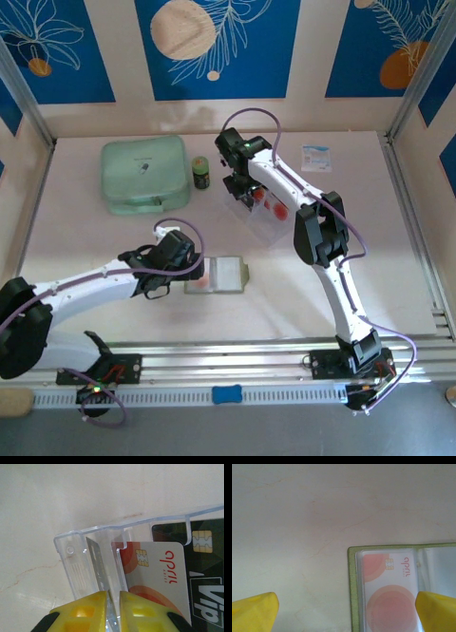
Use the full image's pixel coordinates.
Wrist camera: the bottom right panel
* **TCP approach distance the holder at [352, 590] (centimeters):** 4.0
